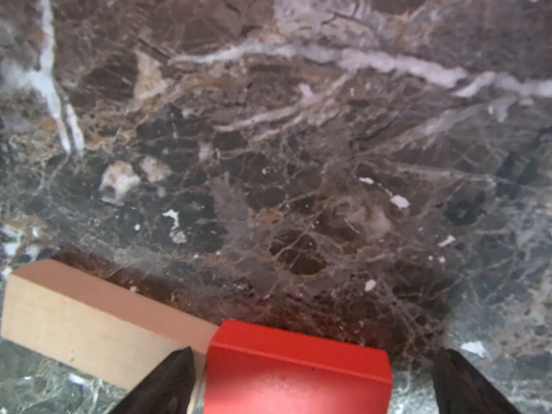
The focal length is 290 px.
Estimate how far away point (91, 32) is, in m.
0.099
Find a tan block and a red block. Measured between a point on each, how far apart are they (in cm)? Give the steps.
Tan block: at (78, 319), depth ≈ 9.9 cm
Red block: at (302, 390), depth ≈ 9.3 cm
Offset across the image ≈ 7.9 cm
Depth offset = 9.9 - 9.3 = 0.6 cm
Straight-line distance = √(offset across the image² + depth offset²) = √(7.9² + 0.6²) = 7.9 cm
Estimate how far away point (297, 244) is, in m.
0.102
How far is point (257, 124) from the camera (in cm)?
9.8
